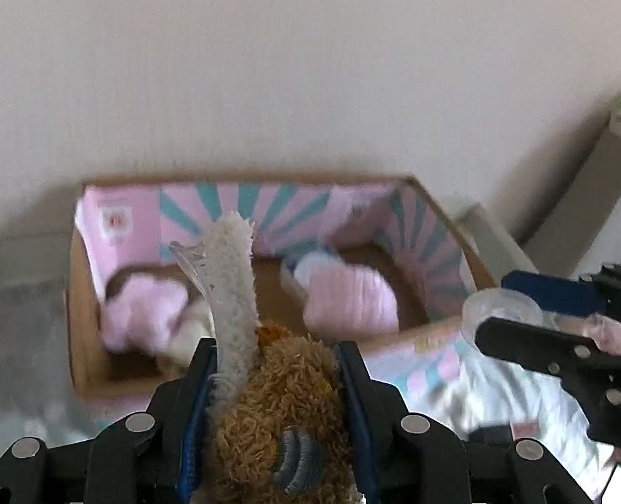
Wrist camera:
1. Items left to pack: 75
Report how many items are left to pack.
There are 75 items left to pack.
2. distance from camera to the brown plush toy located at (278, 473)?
8.5 cm
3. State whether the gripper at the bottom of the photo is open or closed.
The gripper is partly open, with its fingers around a plush item.
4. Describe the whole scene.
A black gripper holds a fuzzy brown and cream plush item in front of an open cardboard box. The box is lined with a pink and teal striped pattern and has soft pink and pale items inside. A plain light wall is behind it, and part of another black gripper-like device shows at the right.
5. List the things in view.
In view are a black gripper, a brown and cream plush item, an open cardboard box with a pink and teal lining, soft pink and pale items, another black device at the right, whitish fabric and a light wall.
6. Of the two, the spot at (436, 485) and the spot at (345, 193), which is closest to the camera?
the spot at (436, 485)
